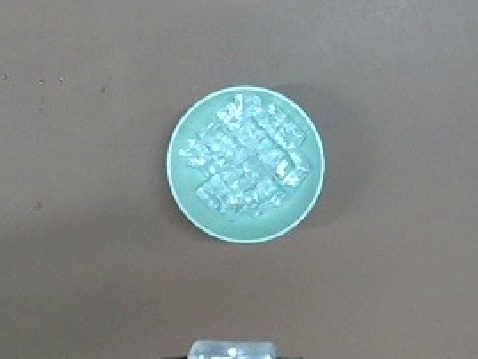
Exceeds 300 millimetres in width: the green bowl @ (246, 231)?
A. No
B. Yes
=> A
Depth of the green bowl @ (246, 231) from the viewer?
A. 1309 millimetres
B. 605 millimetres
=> B
